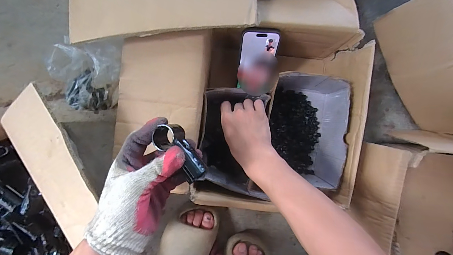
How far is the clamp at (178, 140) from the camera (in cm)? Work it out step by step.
Opposite edges: (157, 125), (204, 174)
Physical size parallel to the image plane ≈ 8.6 cm
Size in pixels = √((204 − 157)² + (174 − 125)²) = 68 px
Focal length ≈ 210 px
Distance = focal length × physical size ÷ size in pixels = 210 × 8.6 ÷ 68 = 26.6 cm
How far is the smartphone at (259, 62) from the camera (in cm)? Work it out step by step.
Opposite edges: (261, 28), (256, 96)
Physical size parallel to the image plane ≈ 13.6 cm
Size in pixels = √((261 − 256)² + (96 − 28)²) = 68 px
Distance = focal length × physical size ÷ size in pixels = 210 × 13.6 ÷ 68 = 42.0 cm
